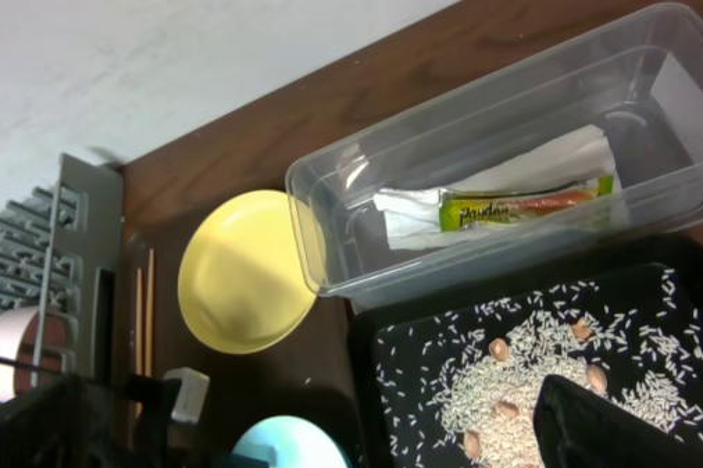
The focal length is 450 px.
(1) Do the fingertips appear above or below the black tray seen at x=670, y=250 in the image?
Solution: below
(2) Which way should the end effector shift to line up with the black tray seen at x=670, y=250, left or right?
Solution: right
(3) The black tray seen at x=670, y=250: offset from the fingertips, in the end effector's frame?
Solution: right 27.2 centimeters; down 7.0 centimeters; forward 23.6 centimeters
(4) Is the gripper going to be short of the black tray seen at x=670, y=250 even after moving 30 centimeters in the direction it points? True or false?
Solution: false
